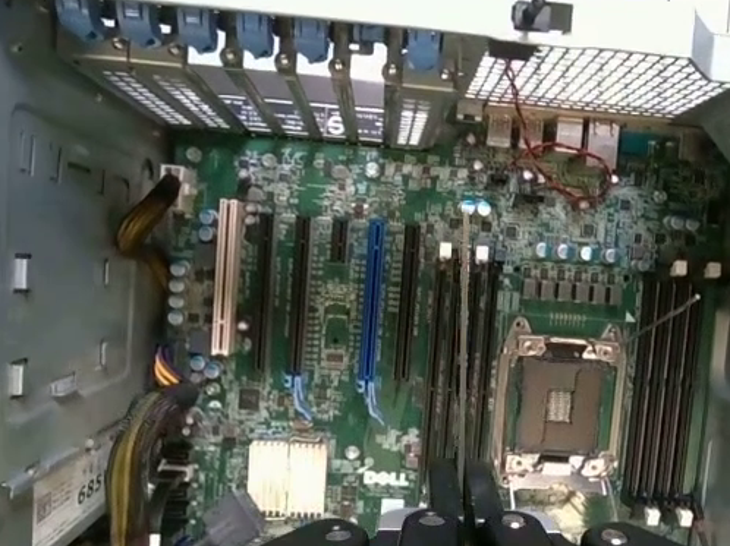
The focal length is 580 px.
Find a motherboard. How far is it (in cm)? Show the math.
Location: (386, 312)
Opposite edges: (166, 332), (657, 332)
Span in the image = 657 - 166 = 491 px
Real span ≈ 28.9 cm
Distance from the camera = focal length * real span / span in the image = 580 * 28.9 / 491 = 34.1 cm
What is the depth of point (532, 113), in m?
0.306
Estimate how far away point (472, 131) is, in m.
0.328
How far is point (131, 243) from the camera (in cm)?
26.3
